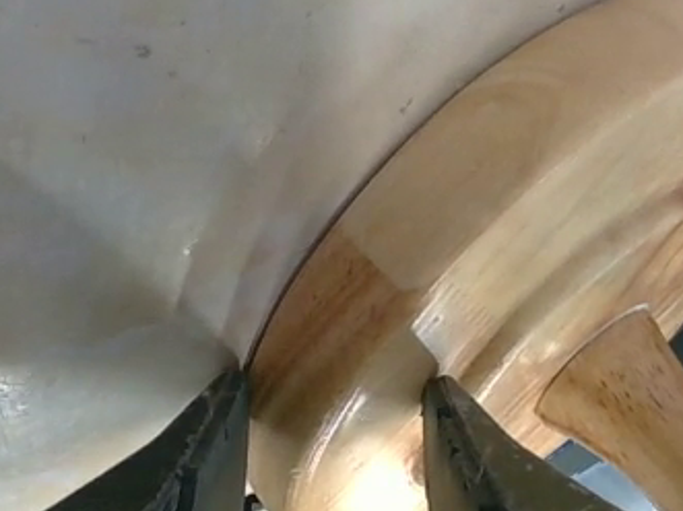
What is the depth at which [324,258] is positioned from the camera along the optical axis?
13.3 cm

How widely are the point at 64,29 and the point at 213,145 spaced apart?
28 millimetres

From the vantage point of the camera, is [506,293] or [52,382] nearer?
[52,382]

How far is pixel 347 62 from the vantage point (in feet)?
0.366

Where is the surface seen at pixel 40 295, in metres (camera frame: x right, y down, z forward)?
(-0.039, 0.005, 0.105)

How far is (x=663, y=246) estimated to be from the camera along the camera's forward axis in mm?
163

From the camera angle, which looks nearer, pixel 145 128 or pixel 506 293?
pixel 145 128

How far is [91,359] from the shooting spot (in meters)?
0.119

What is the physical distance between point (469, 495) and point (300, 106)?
0.183 ft

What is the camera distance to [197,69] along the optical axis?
0.314 feet

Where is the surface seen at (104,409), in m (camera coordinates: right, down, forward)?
(-0.039, 0.025, 0.130)

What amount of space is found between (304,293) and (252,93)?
41 millimetres

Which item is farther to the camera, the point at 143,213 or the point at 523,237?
the point at 523,237

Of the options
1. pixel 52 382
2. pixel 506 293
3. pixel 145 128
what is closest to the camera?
pixel 145 128

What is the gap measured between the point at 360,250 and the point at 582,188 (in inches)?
1.47

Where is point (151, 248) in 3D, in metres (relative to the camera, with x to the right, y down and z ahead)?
(-0.026, -0.001, 0.112)

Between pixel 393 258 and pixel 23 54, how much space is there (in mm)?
63

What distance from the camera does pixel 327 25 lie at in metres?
0.104

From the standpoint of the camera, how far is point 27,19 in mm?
79

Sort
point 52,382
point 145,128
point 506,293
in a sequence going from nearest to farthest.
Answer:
point 145,128, point 52,382, point 506,293

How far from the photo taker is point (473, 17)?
12.2 cm

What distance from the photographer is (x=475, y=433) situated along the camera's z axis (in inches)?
4.41

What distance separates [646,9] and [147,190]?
8.8 cm
